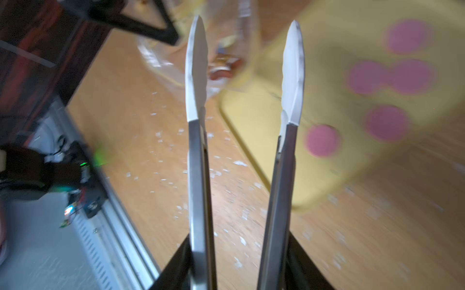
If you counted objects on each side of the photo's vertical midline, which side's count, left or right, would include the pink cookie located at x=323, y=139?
right
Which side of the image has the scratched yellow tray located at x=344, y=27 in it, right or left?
right
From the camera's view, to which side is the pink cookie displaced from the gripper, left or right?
right
